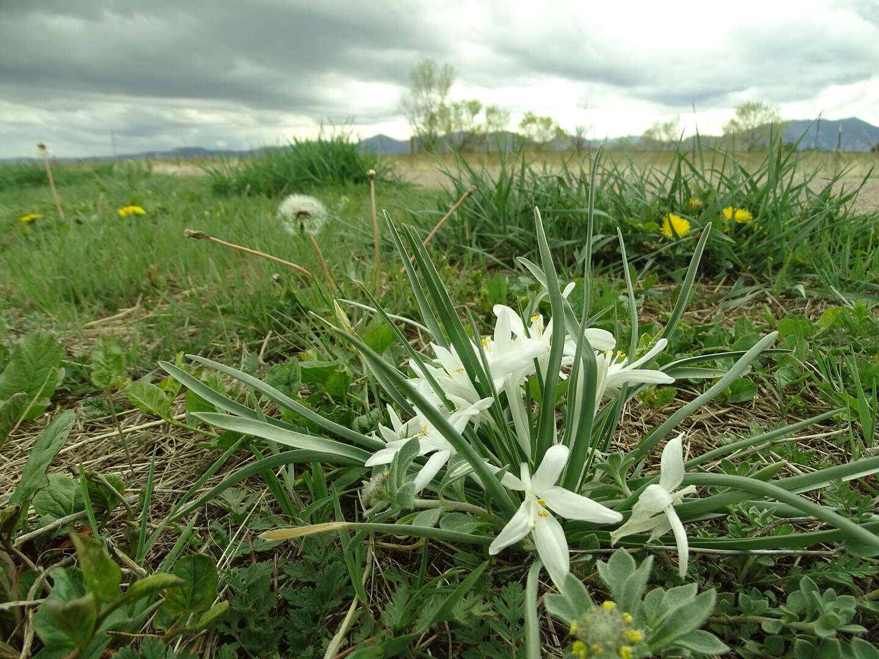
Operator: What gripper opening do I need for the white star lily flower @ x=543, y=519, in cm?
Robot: Roughly 5 centimeters.
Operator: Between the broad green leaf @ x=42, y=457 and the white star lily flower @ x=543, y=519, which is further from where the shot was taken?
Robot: The broad green leaf.
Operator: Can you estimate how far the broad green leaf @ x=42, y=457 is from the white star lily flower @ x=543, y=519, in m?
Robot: Roughly 0.23 meters.
